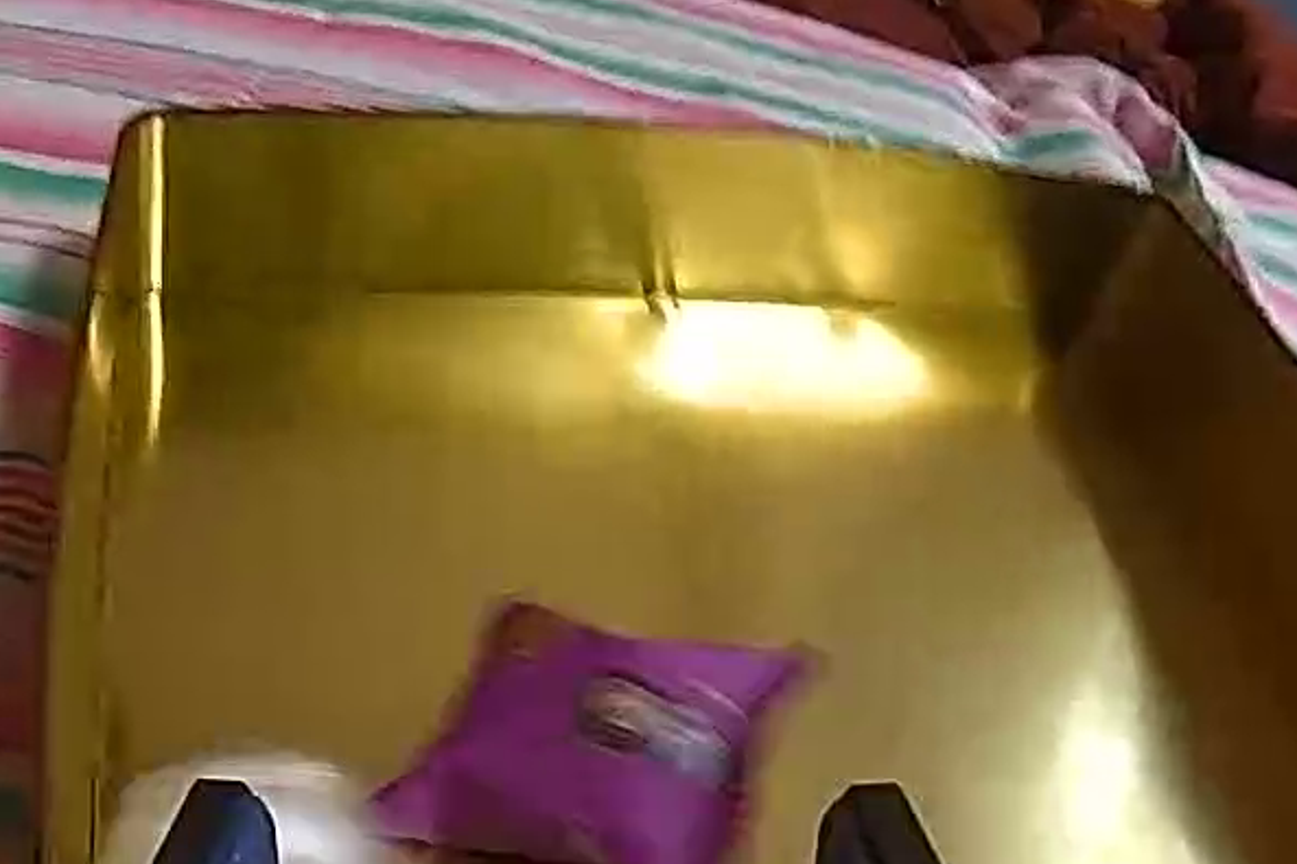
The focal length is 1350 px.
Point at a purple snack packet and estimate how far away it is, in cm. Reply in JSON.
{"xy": [591, 744], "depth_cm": 20.1}
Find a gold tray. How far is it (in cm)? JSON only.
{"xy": [956, 429], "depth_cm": 32.9}
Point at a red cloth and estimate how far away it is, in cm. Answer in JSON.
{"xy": [1210, 53], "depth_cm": 77.5}
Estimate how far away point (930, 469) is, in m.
0.32
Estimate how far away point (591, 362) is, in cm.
32.0
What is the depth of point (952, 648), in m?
0.28
